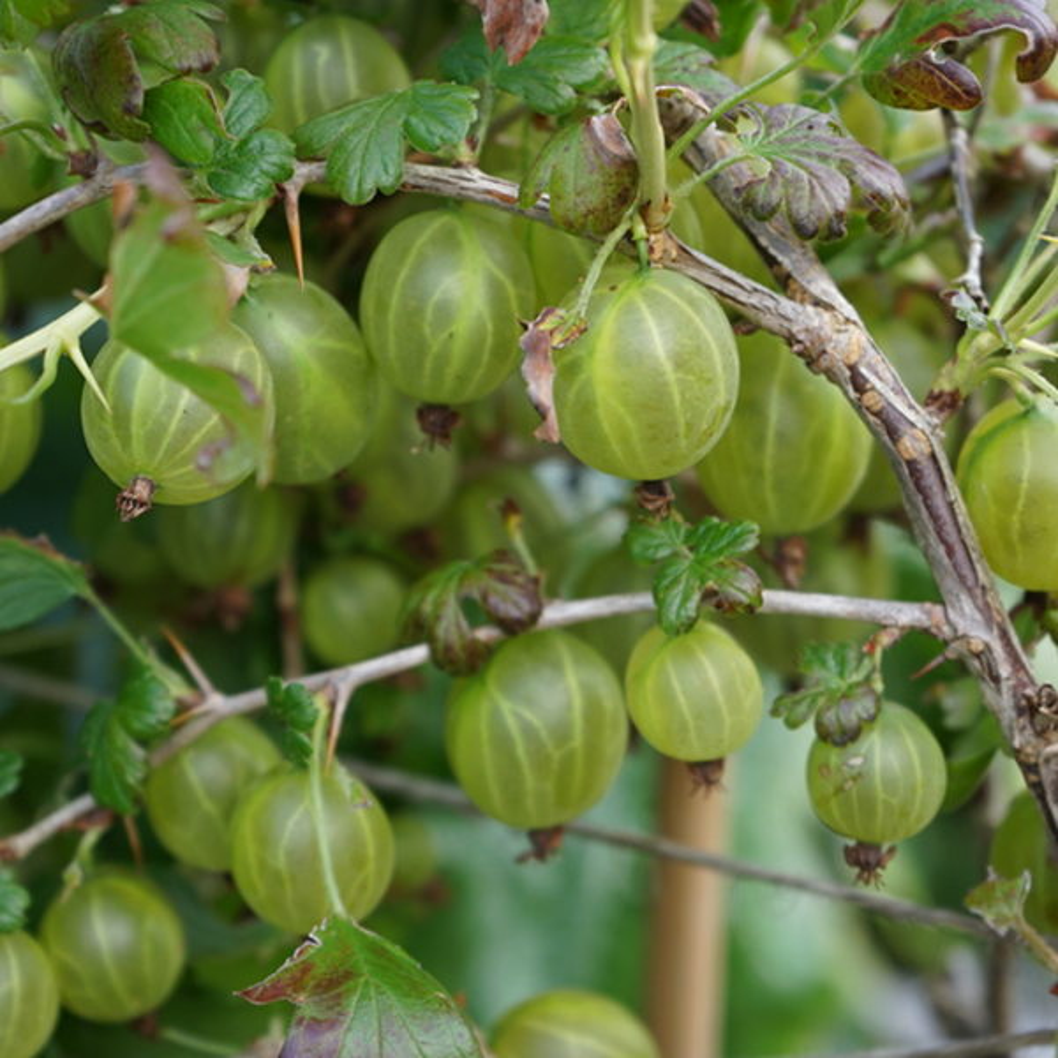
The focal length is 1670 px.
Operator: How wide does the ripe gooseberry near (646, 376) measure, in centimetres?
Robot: 1.9
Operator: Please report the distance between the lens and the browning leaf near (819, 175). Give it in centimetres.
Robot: 17.3
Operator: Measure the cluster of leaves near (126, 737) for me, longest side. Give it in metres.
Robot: 0.018
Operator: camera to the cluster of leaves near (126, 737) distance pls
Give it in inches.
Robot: 7.9
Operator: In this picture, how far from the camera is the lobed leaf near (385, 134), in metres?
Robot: 0.177
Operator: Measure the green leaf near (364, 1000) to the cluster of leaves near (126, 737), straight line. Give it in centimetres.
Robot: 4.6
